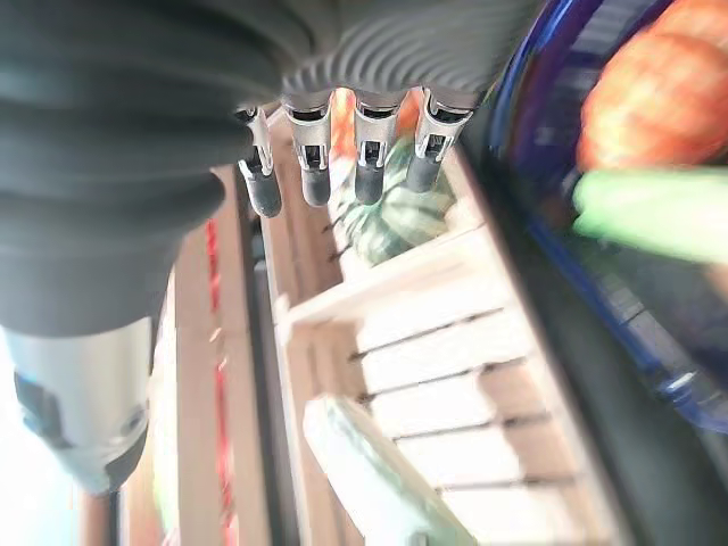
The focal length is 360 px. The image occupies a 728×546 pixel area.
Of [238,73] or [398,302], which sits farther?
[398,302]

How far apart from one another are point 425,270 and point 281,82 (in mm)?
456

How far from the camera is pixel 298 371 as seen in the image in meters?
0.580

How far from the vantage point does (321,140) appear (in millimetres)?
148

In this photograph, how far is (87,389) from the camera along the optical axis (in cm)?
6.1

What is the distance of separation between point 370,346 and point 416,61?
58.9 centimetres

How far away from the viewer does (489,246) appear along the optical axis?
44.0cm

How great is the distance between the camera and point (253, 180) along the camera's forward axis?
16.7 centimetres

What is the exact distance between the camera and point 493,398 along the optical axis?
0.489m

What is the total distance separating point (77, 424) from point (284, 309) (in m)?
0.540

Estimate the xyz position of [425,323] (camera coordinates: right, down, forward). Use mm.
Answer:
(125, 53, 566)

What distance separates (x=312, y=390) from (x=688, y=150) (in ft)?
1.794

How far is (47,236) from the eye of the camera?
48 mm

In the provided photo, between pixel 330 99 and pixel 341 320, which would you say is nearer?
pixel 330 99

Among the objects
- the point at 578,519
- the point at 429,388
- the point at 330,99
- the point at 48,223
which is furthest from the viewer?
the point at 429,388

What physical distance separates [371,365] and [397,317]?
0.101 m

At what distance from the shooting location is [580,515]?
1.322ft

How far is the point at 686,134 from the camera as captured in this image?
1.131 ft

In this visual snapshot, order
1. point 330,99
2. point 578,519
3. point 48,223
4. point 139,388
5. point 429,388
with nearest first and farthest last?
point 48,223 → point 139,388 → point 330,99 → point 578,519 → point 429,388

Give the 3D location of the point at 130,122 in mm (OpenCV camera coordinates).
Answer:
(-27, -21, 45)

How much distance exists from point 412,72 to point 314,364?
56.2cm

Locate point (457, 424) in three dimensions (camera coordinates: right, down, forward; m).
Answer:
(0.159, 0.194, 0.517)
